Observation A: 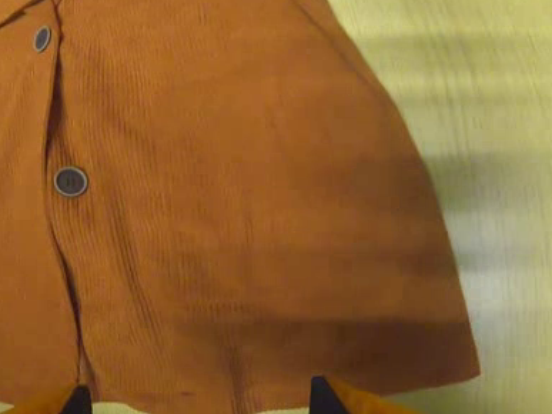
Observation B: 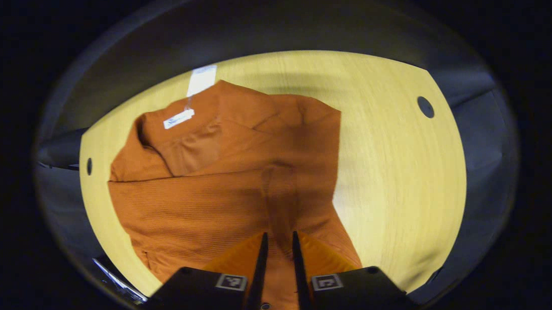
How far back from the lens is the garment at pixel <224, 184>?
19.7 cm
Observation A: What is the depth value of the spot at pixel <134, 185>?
26.9 cm
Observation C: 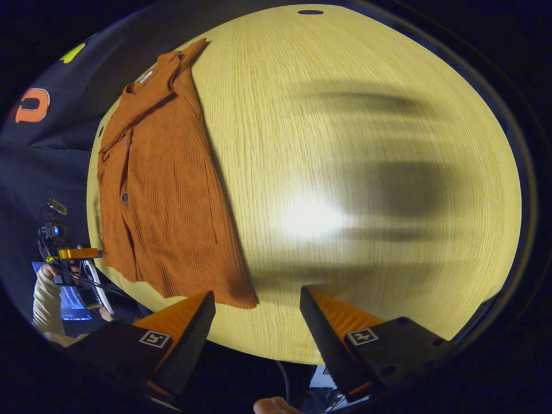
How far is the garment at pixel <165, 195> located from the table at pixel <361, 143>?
23.1 cm
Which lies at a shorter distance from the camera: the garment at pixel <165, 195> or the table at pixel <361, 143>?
the table
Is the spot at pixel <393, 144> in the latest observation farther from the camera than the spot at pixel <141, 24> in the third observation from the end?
nope
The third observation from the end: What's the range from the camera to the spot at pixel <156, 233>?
26.5 cm
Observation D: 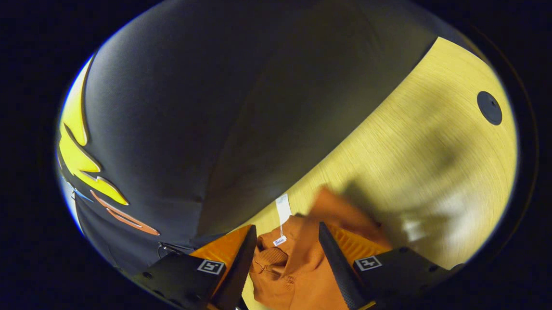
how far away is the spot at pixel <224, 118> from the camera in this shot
15.0 cm
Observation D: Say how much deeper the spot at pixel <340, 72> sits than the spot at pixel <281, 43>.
3.7 cm
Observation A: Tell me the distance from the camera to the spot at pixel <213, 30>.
27.0 cm
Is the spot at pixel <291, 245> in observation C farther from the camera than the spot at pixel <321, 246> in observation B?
yep
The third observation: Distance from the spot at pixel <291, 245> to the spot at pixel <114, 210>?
39.2 cm
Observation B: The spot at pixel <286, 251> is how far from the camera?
17.8 cm
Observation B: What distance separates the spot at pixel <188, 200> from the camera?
19.7 cm
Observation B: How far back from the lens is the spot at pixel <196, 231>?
18.9 cm
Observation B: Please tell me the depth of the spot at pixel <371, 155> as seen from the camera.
19.8 cm
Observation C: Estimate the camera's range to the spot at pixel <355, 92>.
12.9 cm
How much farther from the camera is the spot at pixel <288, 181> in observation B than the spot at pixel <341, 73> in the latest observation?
5.0 cm
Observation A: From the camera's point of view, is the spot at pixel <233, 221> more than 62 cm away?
nope
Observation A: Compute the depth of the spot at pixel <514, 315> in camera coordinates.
22.2 cm
